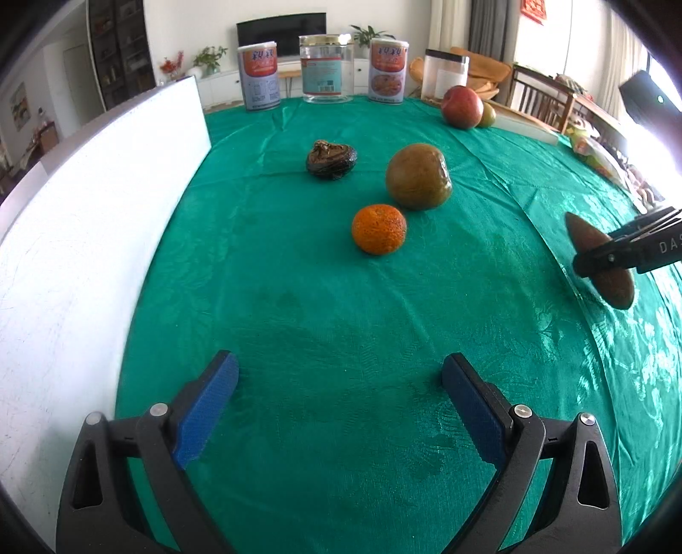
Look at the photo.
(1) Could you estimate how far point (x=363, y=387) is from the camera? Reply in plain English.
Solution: Point (x=363, y=387) appears at a camera distance of 10.8 cm.
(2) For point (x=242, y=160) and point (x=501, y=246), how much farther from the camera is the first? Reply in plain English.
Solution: The front-to-back separation from point (x=501, y=246) back to point (x=242, y=160) is 7.4 cm.
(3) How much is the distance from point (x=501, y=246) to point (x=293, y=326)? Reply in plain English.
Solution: The distance of point (x=501, y=246) from point (x=293, y=326) is about 15.0 cm.
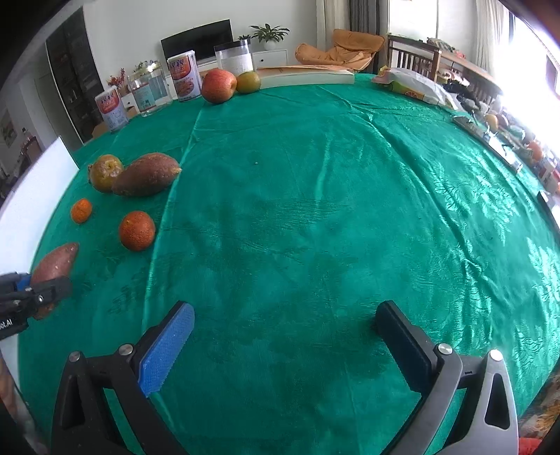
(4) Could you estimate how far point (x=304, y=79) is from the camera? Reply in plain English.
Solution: Point (x=304, y=79) appears at a camera distance of 34.7 cm.
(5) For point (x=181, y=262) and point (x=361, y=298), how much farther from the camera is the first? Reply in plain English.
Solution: The front-to-back separation from point (x=361, y=298) back to point (x=181, y=262) is 2.3 cm.
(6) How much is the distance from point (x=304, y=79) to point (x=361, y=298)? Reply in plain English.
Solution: The distance of point (x=304, y=79) from point (x=361, y=298) is about 42.8 cm.
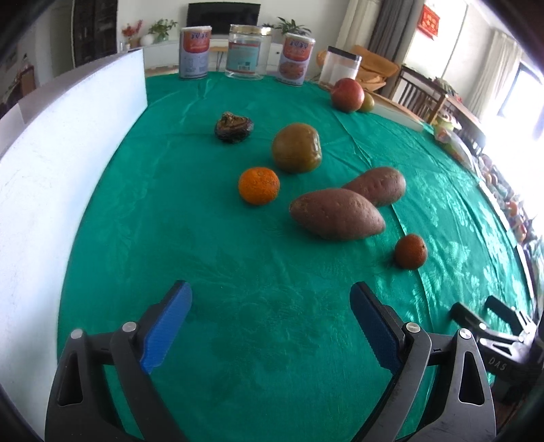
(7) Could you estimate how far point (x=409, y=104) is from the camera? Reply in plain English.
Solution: Point (x=409, y=104) appears at a camera distance of 157.0 cm.
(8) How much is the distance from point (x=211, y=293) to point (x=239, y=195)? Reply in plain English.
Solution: The distance of point (x=211, y=293) from point (x=239, y=195) is about 8.3 cm.
